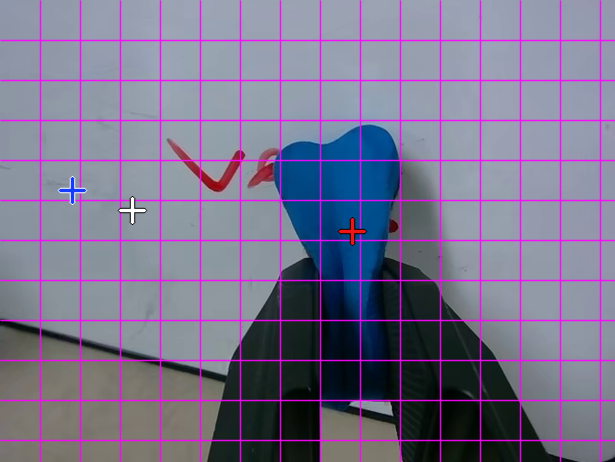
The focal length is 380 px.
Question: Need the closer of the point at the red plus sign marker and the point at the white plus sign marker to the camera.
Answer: The point at the red plus sign marker

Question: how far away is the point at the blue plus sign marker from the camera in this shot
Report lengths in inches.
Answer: Around 6.5 inches

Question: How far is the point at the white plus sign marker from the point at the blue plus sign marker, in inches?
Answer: Around 1.2 inches

